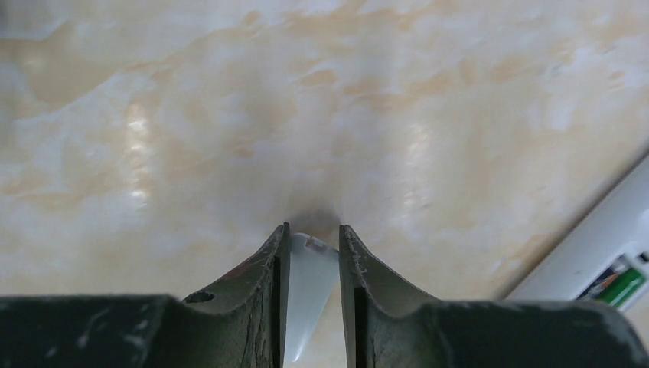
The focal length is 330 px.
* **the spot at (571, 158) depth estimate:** 16 centimetres
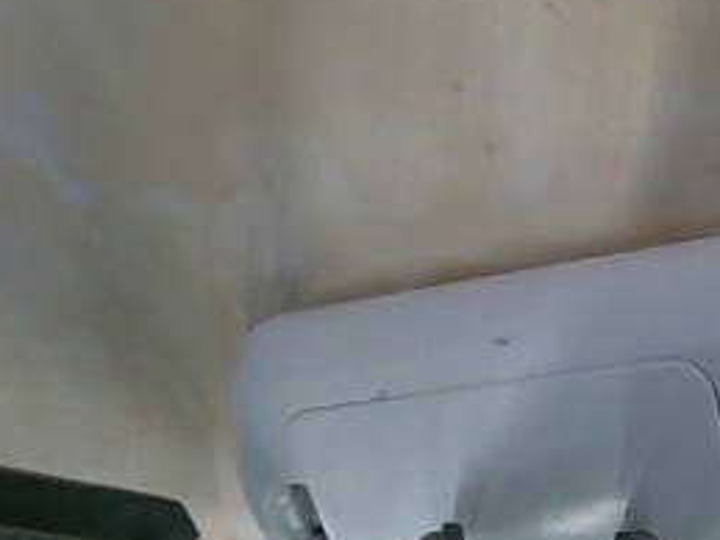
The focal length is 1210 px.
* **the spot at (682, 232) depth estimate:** 15 centimetres
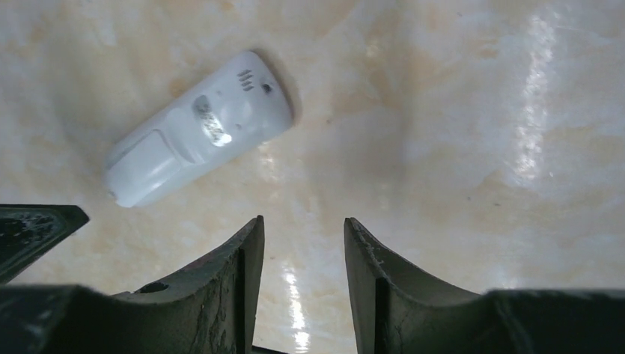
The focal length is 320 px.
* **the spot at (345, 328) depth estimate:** 22 centimetres
